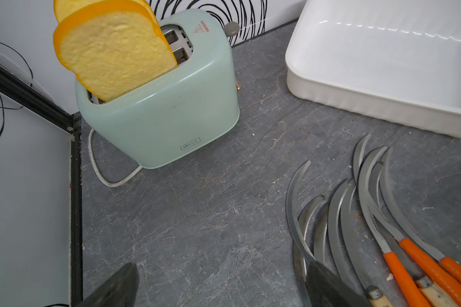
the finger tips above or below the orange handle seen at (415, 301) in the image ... above
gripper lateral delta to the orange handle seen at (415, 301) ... 25 cm to the right
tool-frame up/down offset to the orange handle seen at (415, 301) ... 16 cm down
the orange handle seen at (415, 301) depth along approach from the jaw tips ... 7 cm
